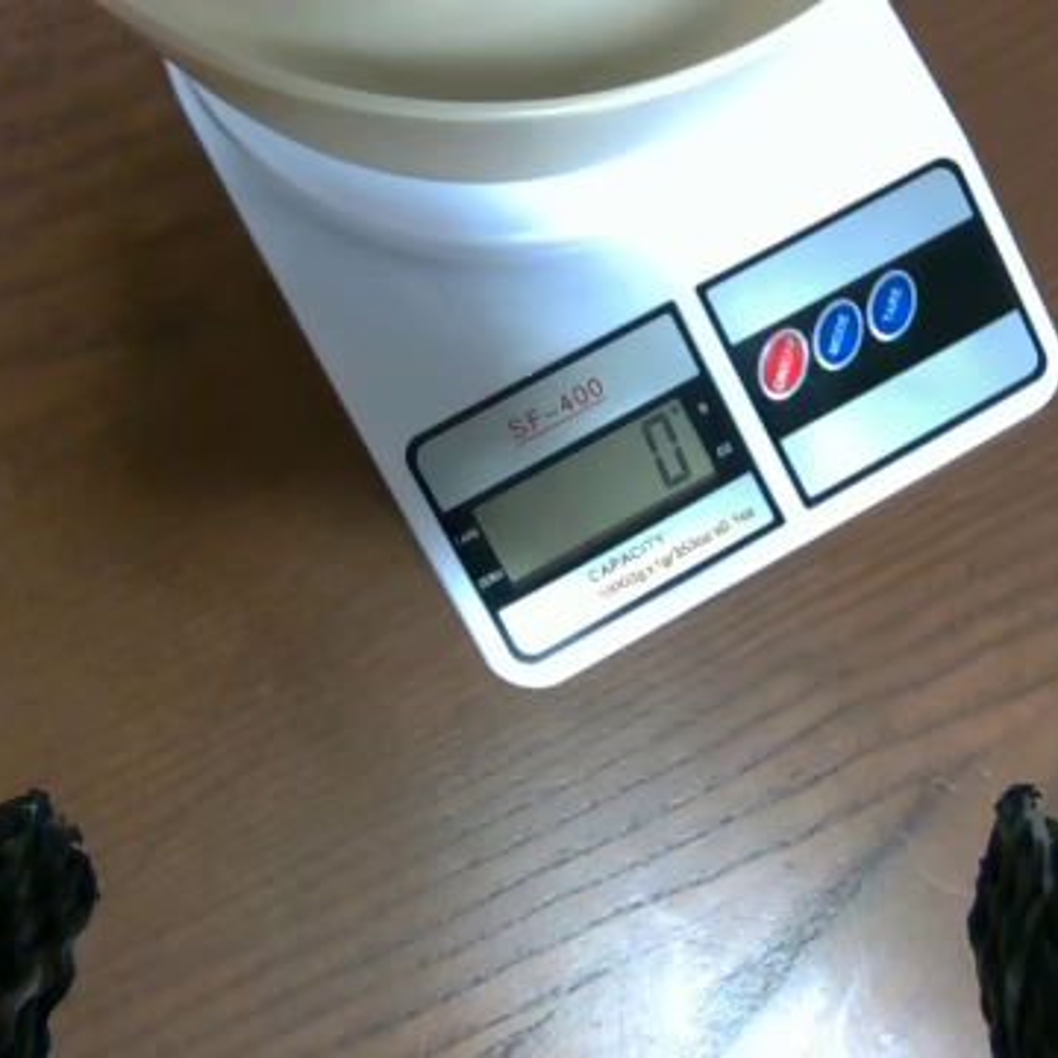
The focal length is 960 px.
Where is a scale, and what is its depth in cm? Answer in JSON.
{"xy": [665, 348], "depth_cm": 21.1}
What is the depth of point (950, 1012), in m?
0.23
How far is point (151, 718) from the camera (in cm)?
22.0
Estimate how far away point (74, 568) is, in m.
0.22
